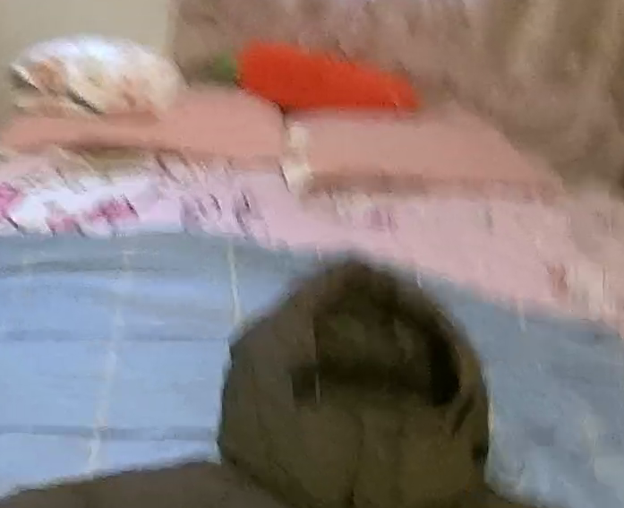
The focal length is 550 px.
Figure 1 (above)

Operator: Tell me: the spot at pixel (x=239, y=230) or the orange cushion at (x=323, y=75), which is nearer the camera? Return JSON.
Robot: {"answer": "spot at pixel (x=239, y=230)"}
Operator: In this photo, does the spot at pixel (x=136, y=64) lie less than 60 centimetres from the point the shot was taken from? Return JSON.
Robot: {"answer": false}
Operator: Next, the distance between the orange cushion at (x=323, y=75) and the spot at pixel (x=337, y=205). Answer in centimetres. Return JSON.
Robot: {"answer_cm": 49.1}
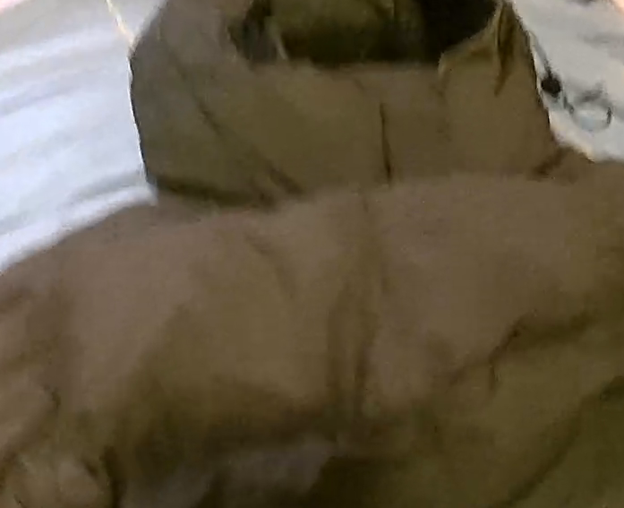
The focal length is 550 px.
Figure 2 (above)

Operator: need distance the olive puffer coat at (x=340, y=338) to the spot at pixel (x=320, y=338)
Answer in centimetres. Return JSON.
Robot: {"answer_cm": 0.6}
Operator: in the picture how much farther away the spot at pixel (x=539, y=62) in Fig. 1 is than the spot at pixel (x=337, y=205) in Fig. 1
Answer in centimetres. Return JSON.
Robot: {"answer_cm": 43.1}
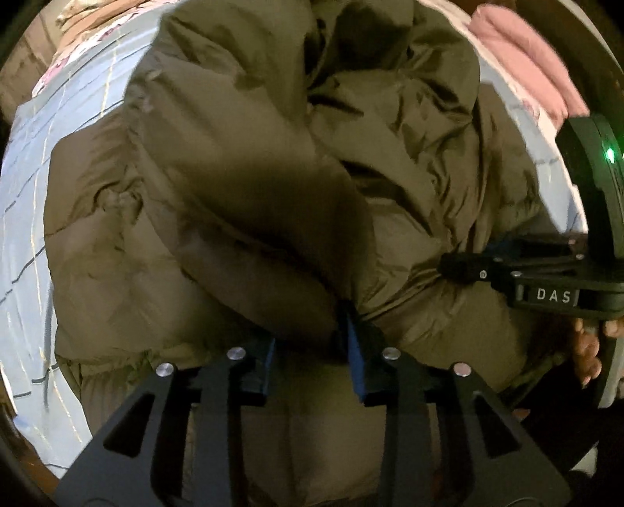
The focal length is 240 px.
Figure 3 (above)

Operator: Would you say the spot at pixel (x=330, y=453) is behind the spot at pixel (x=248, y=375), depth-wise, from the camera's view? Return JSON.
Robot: {"answer": true}
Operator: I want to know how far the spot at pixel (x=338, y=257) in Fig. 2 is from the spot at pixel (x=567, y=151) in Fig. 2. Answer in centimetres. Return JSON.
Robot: {"answer_cm": 25.6}
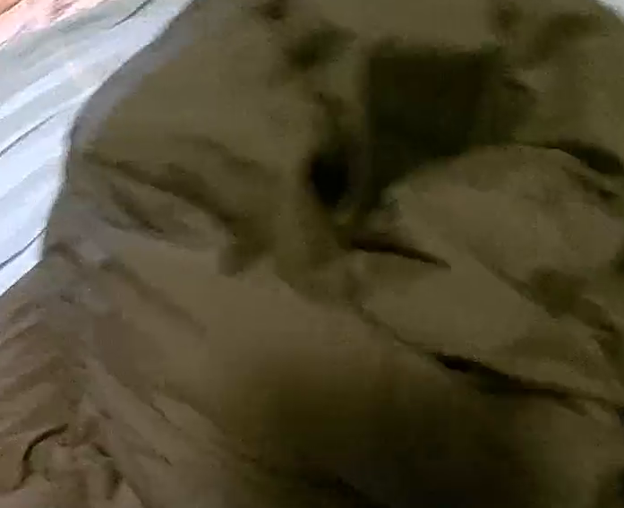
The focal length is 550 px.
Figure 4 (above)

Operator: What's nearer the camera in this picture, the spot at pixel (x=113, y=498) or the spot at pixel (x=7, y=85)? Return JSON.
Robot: {"answer": "spot at pixel (x=113, y=498)"}
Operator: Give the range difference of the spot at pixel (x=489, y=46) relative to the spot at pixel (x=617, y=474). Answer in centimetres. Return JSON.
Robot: {"answer_cm": 5.6}
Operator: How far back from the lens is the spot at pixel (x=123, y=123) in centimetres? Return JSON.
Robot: {"answer_cm": 17.1}
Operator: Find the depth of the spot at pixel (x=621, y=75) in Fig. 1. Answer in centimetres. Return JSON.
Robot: {"answer_cm": 151.5}
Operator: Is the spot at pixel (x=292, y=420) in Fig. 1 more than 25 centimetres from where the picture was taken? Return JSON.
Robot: {"answer": true}
